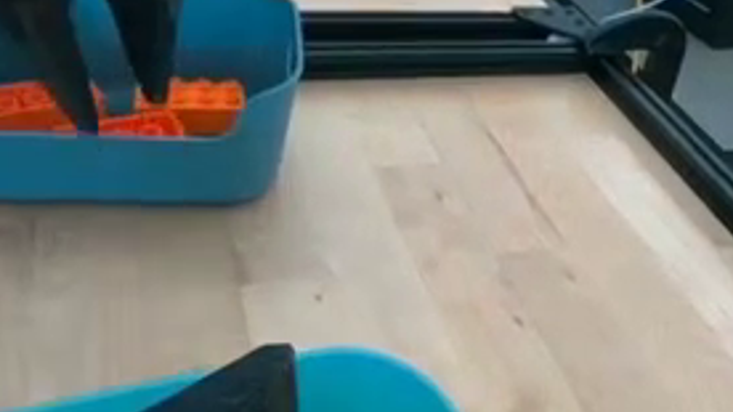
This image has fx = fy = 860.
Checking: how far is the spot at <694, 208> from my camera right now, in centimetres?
Looks like 53.3 centimetres.
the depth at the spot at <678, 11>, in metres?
Looks like 3.094 metres.
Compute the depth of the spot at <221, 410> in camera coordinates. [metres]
Depth: 0.086 metres.
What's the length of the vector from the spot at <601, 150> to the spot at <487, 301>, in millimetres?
Approximately 191 millimetres.
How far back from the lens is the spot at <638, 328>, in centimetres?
It's about 43.7 centimetres away.
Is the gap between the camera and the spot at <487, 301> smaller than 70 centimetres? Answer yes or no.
Yes.
